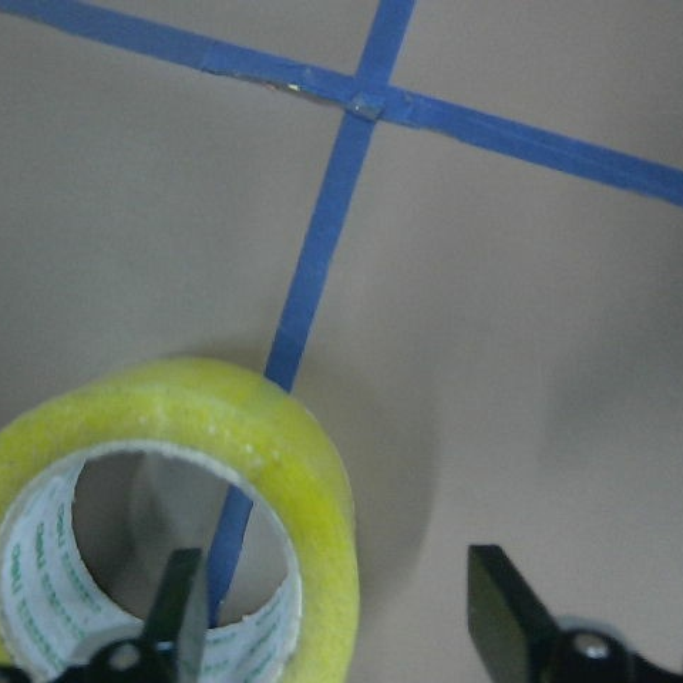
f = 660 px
Where is the tape @ (22,601) vertically relative to where my hand is pointing, in the wrist camera image?
=> Down by 0.7 in.
Horizontally speaking, is the tape @ (22,601) right of the tool tip?
=> Nope.
What's the depth of the tape @ (22,601) in this frame?
=> 7.3 in.
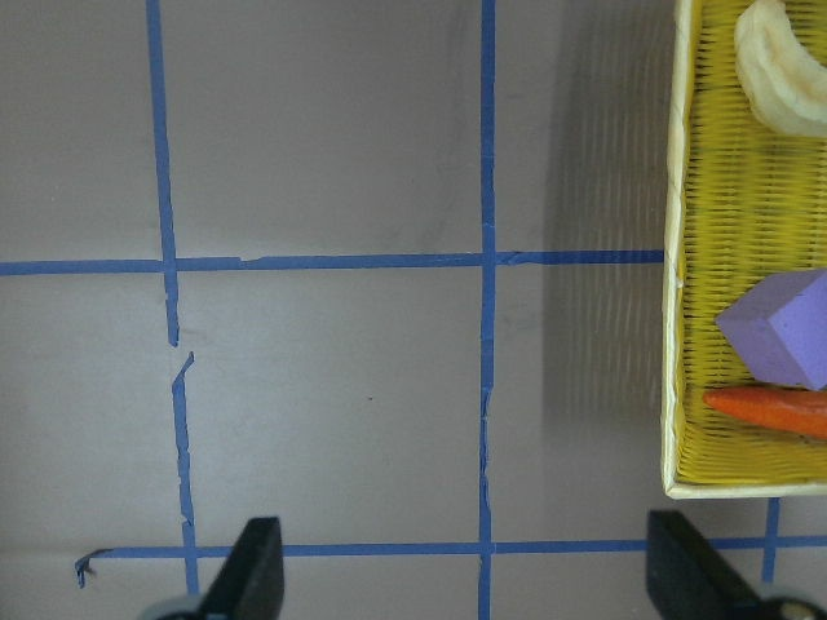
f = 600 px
Where is the yellow tray @ (747,186) vertically relative to where my hand is pointing, in the wrist camera image?
=> Up by 4.7 in.
Horizontally speaking, is the yellow tray @ (747,186) right of the tool tip?
=> Yep.
What's the depth of the yellow tray @ (747,186) in this frame?
=> 17.4 in.
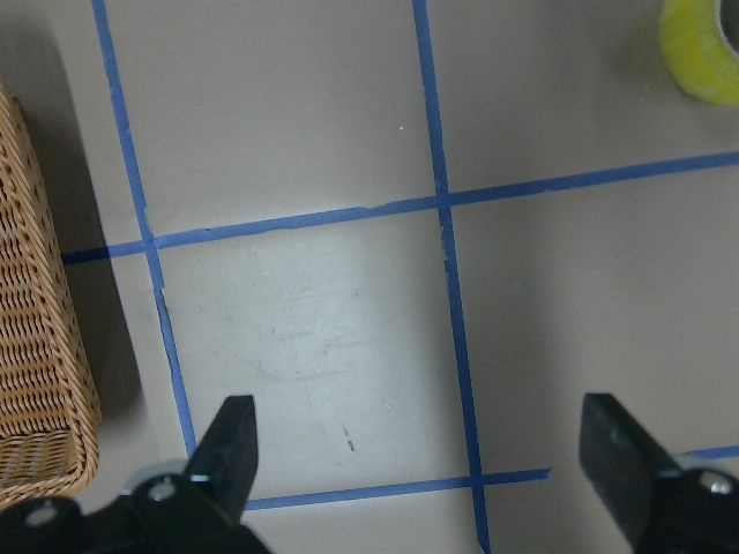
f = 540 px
Where is the tape @ (699,29) vertically relative to where my hand is pointing, in the wrist camera image?
=> Up by 6.1 in.
Horizontally speaking, is the tape @ (699,29) right of the tool tip?
=> Yep.
What's the depth of the tape @ (699,29) in this frame?
=> 13.6 in.
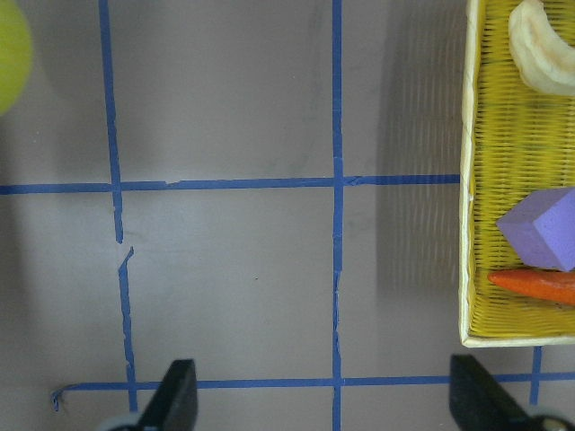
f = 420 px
Where is the yellow tray @ (517,148) vertically relative to where my hand is pointing, in the wrist camera image?
=> Up by 4.0 in.
Horizontally speaking, is the yellow tray @ (517,148) right of the tool tip?
=> Yep.
What's the depth of the yellow tray @ (517,148) in this frame?
=> 17.5 in.
